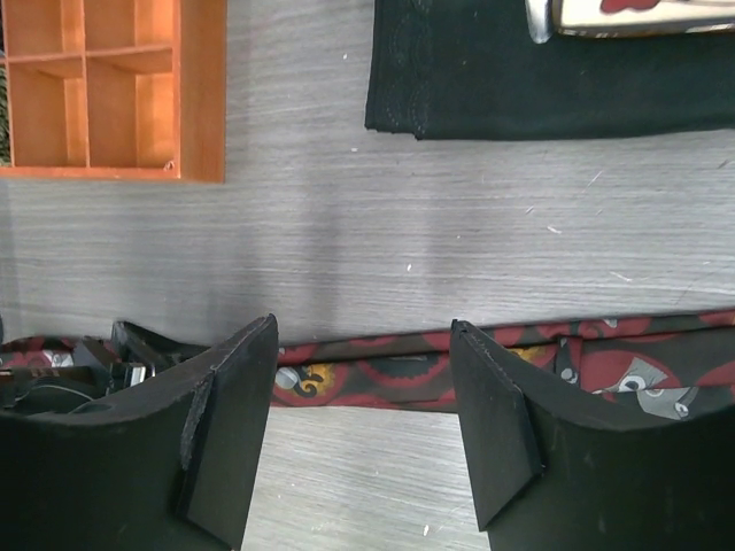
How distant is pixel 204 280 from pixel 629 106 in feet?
1.054

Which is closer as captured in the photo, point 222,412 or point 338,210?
point 222,412

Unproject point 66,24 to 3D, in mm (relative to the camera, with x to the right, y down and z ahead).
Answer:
(-263, -217, 387)

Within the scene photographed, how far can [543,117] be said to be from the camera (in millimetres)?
261

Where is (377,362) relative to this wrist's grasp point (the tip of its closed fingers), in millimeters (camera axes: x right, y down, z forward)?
(8, 43, 168)

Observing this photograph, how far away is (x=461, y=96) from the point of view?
27.5 centimetres

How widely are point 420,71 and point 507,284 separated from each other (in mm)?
146

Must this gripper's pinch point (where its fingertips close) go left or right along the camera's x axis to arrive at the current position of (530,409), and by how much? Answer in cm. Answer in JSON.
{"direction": "right", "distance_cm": 3.0}

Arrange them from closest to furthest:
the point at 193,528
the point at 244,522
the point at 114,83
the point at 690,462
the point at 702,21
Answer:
the point at 690,462 → the point at 193,528 → the point at 244,522 → the point at 702,21 → the point at 114,83

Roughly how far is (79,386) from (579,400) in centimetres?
27.1

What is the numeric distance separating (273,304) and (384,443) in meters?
0.134

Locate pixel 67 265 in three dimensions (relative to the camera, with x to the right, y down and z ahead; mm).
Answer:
(-287, -9, 423)

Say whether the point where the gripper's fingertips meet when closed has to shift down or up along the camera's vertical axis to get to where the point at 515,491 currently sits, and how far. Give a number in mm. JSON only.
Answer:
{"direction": "down", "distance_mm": 22}

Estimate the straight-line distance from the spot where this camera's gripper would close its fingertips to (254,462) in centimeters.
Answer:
5.2

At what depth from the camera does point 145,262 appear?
390mm

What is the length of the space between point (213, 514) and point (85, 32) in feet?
1.210

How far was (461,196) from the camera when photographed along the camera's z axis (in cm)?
29.3

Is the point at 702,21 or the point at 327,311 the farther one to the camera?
the point at 327,311

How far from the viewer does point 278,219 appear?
34.1 cm

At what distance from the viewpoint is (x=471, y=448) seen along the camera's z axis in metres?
0.116

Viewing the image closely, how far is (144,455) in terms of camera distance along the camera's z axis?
62 mm

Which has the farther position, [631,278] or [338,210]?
[338,210]

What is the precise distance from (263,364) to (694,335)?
0.248 m

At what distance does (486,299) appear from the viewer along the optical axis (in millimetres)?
295

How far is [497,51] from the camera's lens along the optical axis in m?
0.268

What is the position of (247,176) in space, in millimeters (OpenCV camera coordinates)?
(-94, -76, 346)

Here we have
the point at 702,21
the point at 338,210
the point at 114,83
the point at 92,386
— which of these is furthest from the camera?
the point at 114,83
